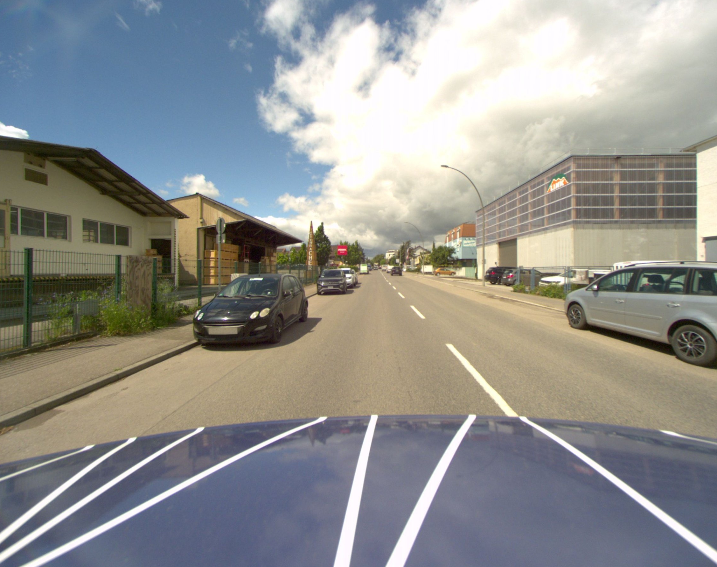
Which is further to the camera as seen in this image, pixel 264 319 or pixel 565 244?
pixel 565 244

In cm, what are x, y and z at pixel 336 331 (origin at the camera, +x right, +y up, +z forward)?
(-56, -127, 784)

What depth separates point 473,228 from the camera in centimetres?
6221

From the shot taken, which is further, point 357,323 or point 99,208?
point 99,208

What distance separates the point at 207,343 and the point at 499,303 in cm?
1247

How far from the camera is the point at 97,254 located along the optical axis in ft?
54.7

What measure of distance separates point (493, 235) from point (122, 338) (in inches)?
1878

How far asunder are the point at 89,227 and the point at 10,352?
59.5 ft

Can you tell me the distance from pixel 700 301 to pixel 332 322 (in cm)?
796

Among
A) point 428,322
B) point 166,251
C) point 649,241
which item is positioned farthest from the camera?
point 649,241

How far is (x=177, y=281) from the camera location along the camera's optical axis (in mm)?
19830

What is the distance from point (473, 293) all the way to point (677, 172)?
2971 cm

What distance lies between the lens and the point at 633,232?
2599 centimetres

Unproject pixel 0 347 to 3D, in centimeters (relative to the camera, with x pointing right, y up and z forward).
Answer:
(-670, -119, 595)

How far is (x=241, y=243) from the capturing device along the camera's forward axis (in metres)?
28.3

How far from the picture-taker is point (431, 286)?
25.7 m

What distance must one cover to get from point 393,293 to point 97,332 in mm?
14719

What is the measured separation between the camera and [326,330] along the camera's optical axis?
26.4 feet

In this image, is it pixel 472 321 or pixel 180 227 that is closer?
pixel 472 321

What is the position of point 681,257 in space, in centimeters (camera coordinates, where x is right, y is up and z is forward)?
(3107, 245, 2584)

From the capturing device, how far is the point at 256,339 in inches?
225

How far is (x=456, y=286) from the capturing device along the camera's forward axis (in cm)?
2567

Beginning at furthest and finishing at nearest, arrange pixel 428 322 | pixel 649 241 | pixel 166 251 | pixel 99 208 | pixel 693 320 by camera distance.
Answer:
1. pixel 649 241
2. pixel 166 251
3. pixel 99 208
4. pixel 428 322
5. pixel 693 320
